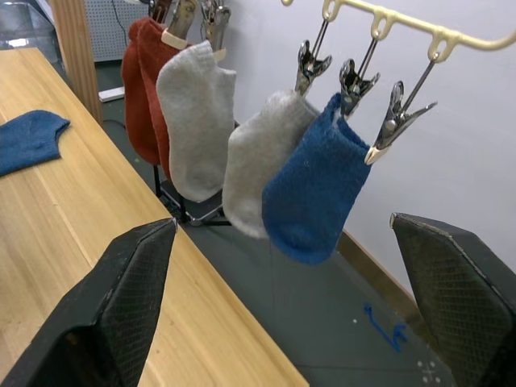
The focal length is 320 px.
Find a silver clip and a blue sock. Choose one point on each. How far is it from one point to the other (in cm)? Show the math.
Silver clip: pixel (310, 68), depth ≈ 26.6 cm
Blue sock: pixel (309, 199), depth ≈ 31.8 cm
Gap in the image plane ≈ 11.3 cm
Depth gap = 31.8 - 26.6 = 5.2 cm
Distance = √(gap in the image plane² + depth gap²) = √(11.3² + 5.2²) = 12.4 cm
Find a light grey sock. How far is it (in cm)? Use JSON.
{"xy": [196, 89], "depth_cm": 31.6}
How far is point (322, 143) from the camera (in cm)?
28.2
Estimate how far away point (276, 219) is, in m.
0.355
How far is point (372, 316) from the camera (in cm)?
102.8
